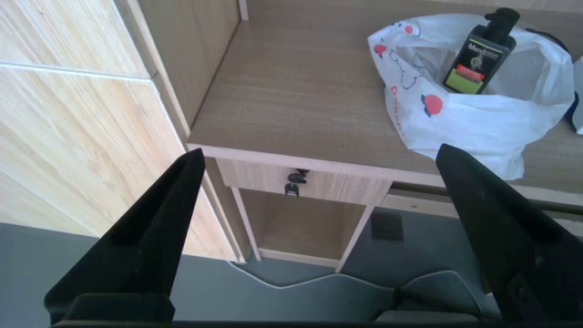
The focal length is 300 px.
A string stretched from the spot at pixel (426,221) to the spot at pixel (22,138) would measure 115.5 cm.
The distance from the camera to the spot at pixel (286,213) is 99.0 cm.
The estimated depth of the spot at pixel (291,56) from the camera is 54.3 cm.
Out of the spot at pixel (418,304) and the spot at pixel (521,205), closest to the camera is the spot at pixel (521,205).
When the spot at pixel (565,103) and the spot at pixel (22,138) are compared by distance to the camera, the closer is the spot at pixel (565,103).
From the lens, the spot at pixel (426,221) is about 112.0 cm away.
